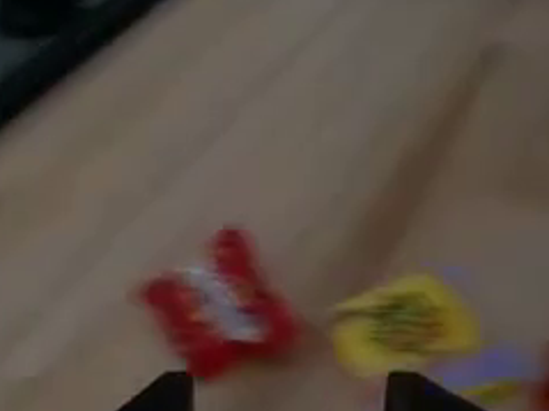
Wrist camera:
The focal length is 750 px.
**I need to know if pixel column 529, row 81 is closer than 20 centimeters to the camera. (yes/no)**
No

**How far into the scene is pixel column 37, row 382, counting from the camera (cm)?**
That's 36.3 centimeters.

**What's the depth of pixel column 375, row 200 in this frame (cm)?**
It's about 45.7 centimeters away.

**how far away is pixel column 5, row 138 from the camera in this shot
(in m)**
Roughly 0.497 meters from the viewpoint.

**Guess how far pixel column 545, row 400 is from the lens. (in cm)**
About 34.8 centimeters from the camera.

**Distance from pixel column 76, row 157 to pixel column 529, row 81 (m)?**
Straight line: 0.316 meters.

